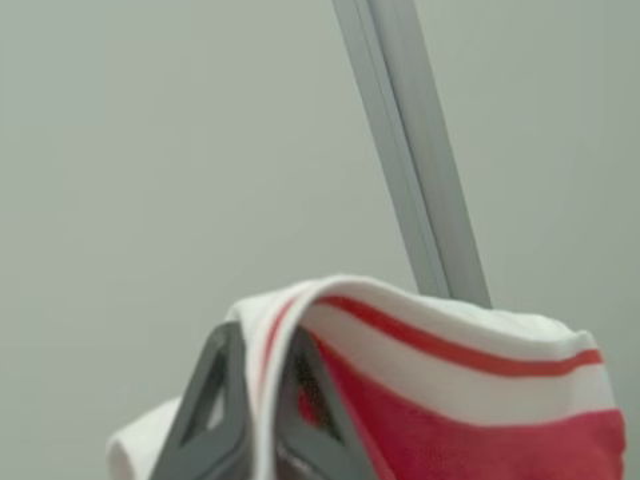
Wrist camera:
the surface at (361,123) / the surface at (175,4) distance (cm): 17.7
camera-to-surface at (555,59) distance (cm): 62.8
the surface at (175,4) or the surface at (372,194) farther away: surface at (372,194)
